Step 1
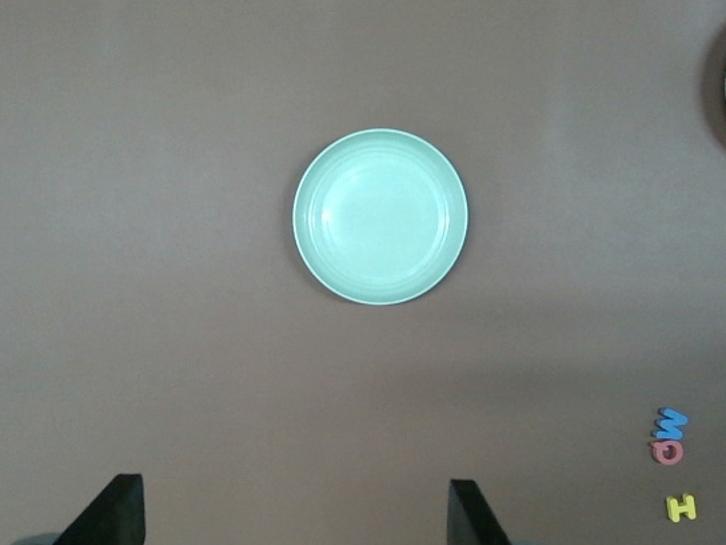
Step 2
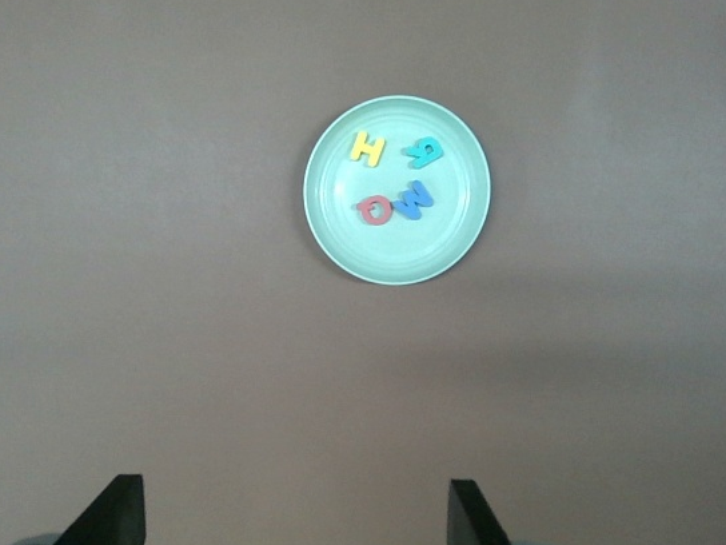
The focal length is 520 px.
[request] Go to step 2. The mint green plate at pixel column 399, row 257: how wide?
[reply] roughly 0.201 meters
